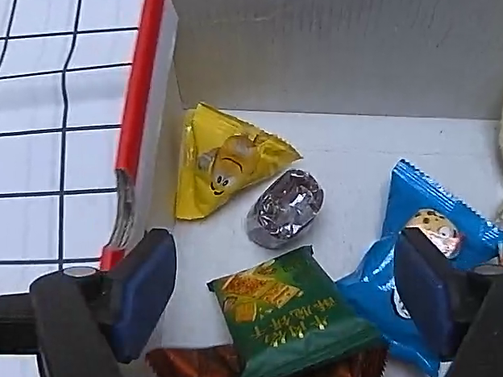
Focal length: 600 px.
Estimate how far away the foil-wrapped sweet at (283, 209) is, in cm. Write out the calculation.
Physical span ~ 2.7 cm
Edges: (262, 192), (307, 229)
Span in the image = sqrt((307 - 262)**2 + (229 - 192)**2) = 58 px
Distance = focal length * physical span / span in the image = 600 * 2.7 / 58 = 27.9 cm
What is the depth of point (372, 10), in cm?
27.1
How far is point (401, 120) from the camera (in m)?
0.34
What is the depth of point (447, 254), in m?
0.26
